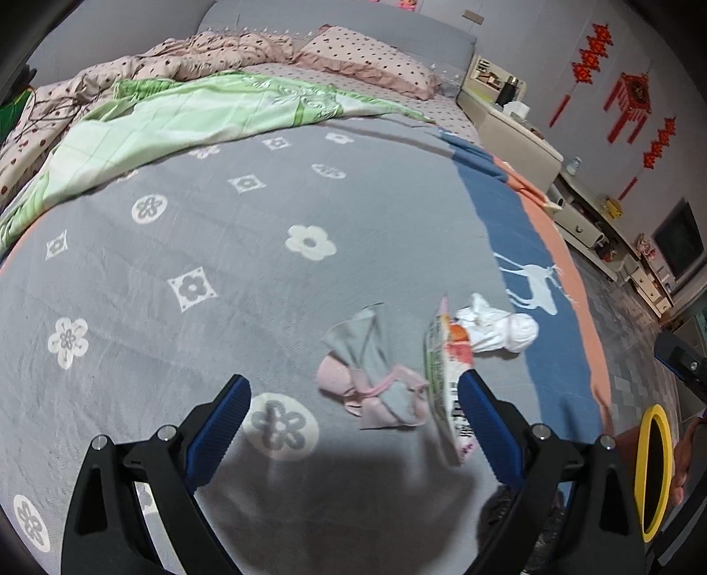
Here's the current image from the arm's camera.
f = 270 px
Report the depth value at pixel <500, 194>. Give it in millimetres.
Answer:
approximately 421mm
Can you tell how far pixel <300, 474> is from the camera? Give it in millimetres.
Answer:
approximately 134mm
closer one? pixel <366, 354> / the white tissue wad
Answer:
pixel <366, 354>
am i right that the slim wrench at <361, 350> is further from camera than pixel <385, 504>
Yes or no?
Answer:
I can't find the slim wrench in this picture.
